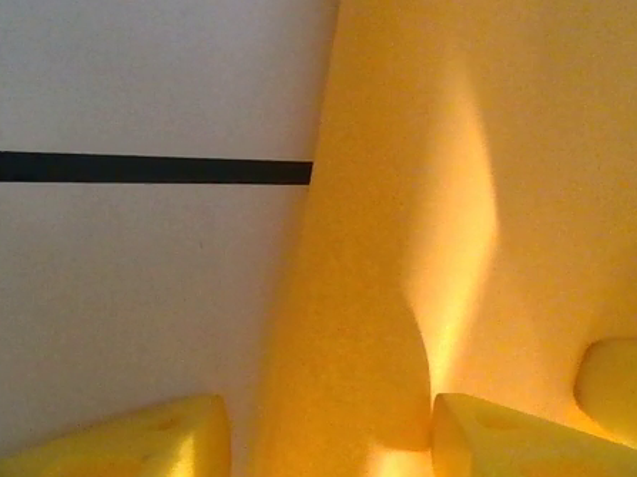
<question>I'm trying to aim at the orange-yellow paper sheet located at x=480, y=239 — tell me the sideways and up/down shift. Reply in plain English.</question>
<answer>Lining the jaws up with the orange-yellow paper sheet located at x=480, y=239 requires a translation of 0.031 m to the right and 0.017 m up.</answer>
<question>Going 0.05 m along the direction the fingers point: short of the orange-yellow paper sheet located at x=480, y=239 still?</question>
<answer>No.</answer>
